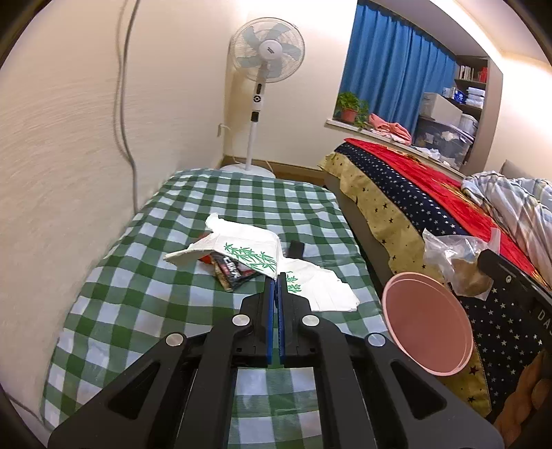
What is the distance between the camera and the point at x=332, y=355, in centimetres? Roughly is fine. Around 6 cm.
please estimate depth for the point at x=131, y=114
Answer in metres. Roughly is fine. Roughly 0.28 m from the viewpoint.
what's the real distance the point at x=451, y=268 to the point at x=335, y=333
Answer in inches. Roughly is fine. Approximately 5 in.
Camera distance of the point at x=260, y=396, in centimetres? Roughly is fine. Depth: 17 cm.
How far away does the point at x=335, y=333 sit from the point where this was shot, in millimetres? The depth is 69 mm.
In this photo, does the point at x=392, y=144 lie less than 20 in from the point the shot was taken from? no
